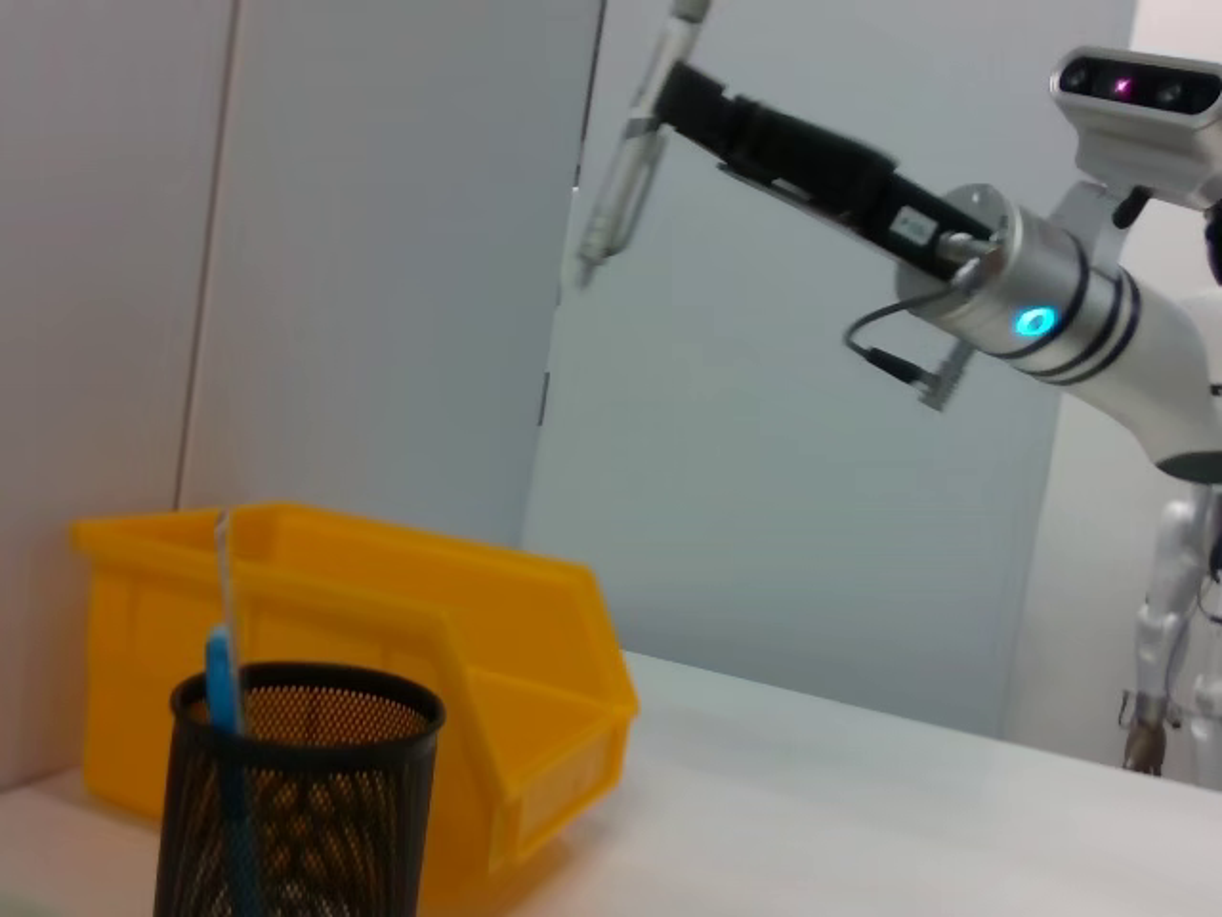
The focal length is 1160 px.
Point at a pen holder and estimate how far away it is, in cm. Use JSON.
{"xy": [298, 812], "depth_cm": 32.6}
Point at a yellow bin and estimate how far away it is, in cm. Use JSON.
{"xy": [503, 629], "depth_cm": 56.0}
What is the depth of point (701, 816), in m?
0.58
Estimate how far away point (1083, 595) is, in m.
2.45
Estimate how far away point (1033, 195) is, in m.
0.87
